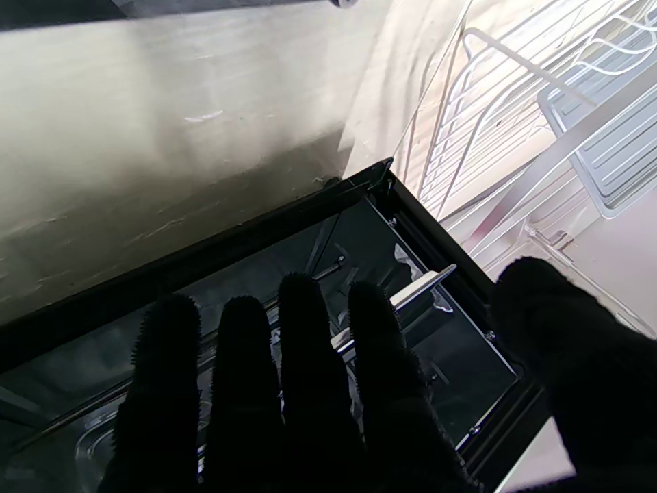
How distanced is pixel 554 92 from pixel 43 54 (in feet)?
1.323

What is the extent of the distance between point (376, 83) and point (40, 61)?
6.28 inches

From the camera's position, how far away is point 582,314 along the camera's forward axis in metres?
0.070

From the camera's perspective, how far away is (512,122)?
0.430 metres

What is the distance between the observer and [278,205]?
260mm

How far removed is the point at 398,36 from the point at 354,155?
0.089m

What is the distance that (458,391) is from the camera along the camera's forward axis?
246 mm

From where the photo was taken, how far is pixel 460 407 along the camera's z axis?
24.7 centimetres

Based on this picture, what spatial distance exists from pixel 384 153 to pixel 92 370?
25.2 centimetres

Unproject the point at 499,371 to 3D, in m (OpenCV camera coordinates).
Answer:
(0.100, 0.073, 0.211)

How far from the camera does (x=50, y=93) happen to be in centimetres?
12.0

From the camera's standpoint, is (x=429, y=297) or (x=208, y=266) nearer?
(x=208, y=266)

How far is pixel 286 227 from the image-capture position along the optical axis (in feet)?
0.712

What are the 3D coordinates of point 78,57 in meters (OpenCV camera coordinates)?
(-0.075, -0.057, 0.117)

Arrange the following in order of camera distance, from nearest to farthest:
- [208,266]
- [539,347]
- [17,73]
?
1. [539,347]
2. [17,73]
3. [208,266]

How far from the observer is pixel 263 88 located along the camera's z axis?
170 millimetres

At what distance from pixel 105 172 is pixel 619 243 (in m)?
0.814

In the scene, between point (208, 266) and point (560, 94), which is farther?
point (560, 94)

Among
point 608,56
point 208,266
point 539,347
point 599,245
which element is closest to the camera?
point 539,347

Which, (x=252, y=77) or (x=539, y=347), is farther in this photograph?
(x=252, y=77)

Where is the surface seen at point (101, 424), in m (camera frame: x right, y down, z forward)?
(-0.163, 0.129, 0.280)

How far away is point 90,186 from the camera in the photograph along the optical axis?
15.6 centimetres
